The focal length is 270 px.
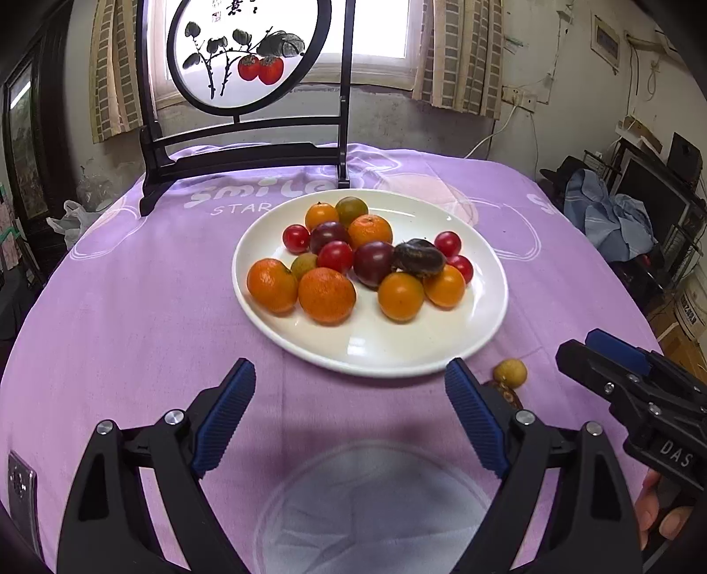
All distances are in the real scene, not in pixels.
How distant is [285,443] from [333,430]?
33 mm

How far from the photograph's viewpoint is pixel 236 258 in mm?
222

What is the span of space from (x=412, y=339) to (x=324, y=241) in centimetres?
11.7

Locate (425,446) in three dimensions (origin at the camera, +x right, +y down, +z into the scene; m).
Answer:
(0.051, 0.105, 0.156)

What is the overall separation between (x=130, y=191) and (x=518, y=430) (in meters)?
0.64

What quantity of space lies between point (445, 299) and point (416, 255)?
5.0 cm

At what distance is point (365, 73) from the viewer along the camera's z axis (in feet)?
2.48

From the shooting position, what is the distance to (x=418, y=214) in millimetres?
322

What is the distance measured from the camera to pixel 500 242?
0.32 meters

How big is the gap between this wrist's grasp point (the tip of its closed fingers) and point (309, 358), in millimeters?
39

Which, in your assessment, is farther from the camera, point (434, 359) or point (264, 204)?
point (264, 204)

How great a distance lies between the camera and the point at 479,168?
488 millimetres

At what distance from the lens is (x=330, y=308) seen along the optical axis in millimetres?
198

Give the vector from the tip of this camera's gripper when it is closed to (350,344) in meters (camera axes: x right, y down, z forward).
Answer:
(0.001, 0.006, 0.073)

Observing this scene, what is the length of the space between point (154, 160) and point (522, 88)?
4.297 ft

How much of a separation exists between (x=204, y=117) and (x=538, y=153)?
1.47 meters

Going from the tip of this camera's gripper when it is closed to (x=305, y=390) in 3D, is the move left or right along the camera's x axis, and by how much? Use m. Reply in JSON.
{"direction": "left", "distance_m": 0.030}

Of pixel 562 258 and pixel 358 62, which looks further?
pixel 358 62

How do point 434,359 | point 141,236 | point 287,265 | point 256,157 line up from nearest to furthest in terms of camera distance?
point 434,359 → point 287,265 → point 141,236 → point 256,157

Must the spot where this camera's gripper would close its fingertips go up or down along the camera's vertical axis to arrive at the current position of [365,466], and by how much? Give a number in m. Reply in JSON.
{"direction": "down", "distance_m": 0.076}

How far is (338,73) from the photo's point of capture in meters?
0.76

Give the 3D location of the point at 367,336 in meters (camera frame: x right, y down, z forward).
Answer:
(0.014, 0.036, 0.210)

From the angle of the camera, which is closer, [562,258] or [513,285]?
[513,285]

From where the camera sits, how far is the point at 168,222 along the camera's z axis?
0.32 meters

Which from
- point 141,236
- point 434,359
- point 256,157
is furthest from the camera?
point 256,157

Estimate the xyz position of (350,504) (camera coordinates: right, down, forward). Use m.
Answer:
(0.001, 0.130, 0.128)

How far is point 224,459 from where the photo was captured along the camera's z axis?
14.0 cm
